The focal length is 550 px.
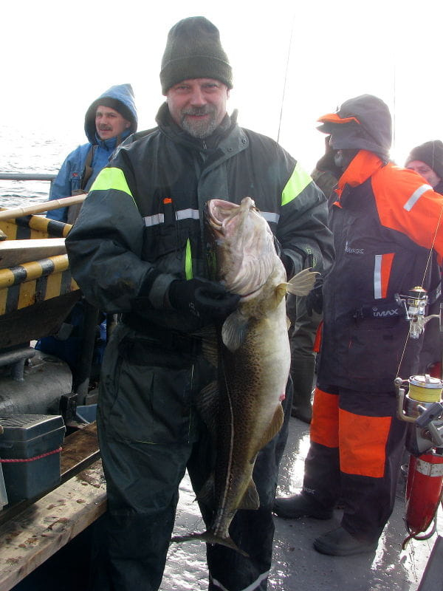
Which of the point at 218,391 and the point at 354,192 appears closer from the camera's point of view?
the point at 218,391

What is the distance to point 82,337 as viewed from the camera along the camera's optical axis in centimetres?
380

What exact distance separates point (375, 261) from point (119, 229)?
165 centimetres

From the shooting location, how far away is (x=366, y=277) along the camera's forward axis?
3.27 meters

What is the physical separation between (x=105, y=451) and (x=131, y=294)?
2.41 ft

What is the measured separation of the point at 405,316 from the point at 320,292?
74 cm

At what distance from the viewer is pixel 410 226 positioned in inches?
123

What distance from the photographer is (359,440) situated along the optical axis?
3.21 meters

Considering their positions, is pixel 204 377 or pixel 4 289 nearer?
pixel 204 377

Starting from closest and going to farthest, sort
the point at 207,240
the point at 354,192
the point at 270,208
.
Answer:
the point at 207,240
the point at 270,208
the point at 354,192

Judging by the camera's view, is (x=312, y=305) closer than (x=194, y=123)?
No

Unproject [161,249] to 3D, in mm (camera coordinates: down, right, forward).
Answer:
(-199, -259, 2367)

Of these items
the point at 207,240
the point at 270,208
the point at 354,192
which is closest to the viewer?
the point at 207,240

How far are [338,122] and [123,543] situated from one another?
2631 millimetres

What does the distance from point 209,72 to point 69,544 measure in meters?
2.46

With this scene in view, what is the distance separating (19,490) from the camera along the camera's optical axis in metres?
2.34

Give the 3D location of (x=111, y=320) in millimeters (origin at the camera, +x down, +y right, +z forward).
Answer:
(192, -832, 4145)

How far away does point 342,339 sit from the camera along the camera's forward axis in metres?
3.34

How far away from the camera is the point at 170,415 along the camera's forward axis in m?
2.38

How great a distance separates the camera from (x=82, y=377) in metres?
3.69

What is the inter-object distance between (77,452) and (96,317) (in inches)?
38.7

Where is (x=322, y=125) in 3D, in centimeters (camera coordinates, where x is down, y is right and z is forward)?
(-111, 66, 359)

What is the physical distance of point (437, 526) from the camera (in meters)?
3.42
